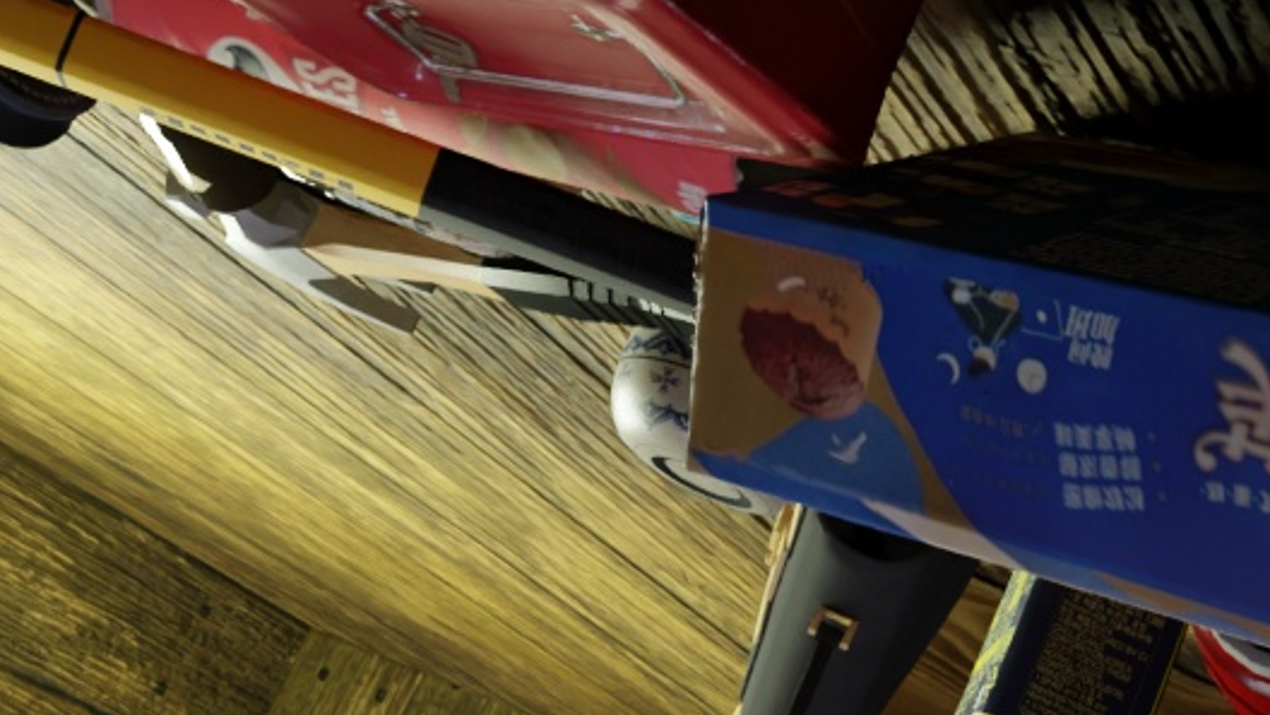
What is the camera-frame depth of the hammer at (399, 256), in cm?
94.0
